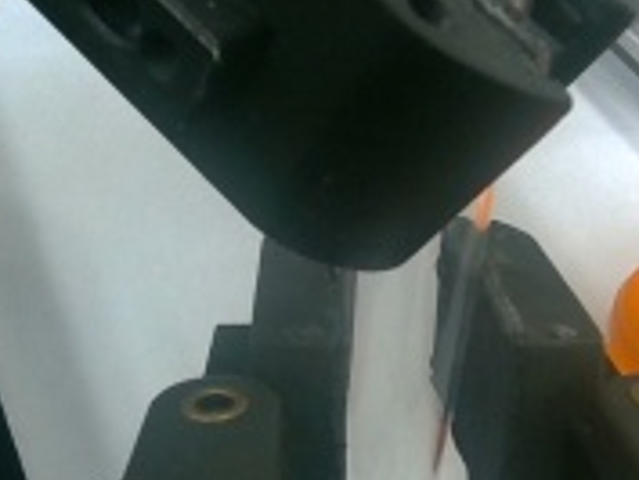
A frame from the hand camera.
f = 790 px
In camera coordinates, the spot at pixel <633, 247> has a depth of nine inches.
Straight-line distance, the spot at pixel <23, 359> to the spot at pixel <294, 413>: five inches.
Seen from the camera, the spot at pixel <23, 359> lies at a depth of seven inches.
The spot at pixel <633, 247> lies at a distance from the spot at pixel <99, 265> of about six inches.
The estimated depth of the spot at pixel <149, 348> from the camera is seven inches.
